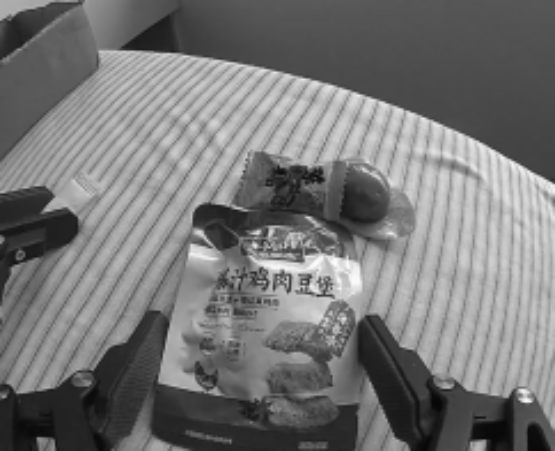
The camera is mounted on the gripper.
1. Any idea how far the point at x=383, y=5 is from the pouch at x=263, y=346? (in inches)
Around 23.0 inches.
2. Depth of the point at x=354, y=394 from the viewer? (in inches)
I'd say 3.9 inches.
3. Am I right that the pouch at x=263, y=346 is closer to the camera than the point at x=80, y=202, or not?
Yes.
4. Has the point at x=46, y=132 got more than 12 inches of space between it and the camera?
No.
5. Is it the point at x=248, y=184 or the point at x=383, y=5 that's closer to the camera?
The closer one is the point at x=248, y=184.
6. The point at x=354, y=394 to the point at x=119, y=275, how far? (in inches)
Around 4.2 inches.
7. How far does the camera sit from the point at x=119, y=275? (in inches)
Estimated at 4.8 inches.
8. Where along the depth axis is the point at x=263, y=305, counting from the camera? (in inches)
I'd estimate 4.2 inches.
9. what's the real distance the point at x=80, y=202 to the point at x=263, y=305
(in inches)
They're about 4.3 inches apart.
